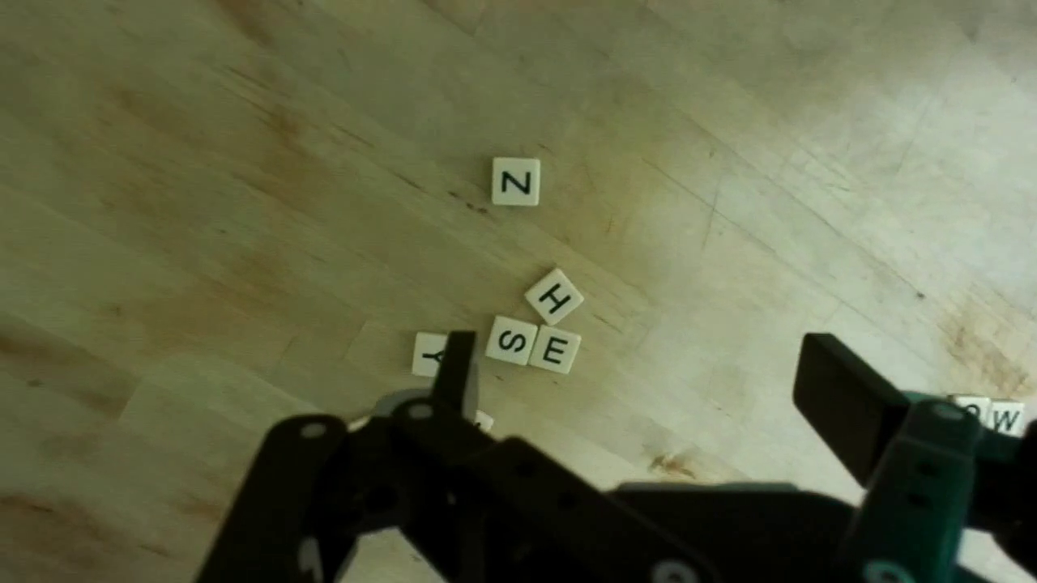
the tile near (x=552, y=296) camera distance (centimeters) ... 25.1
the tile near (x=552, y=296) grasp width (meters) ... 0.019
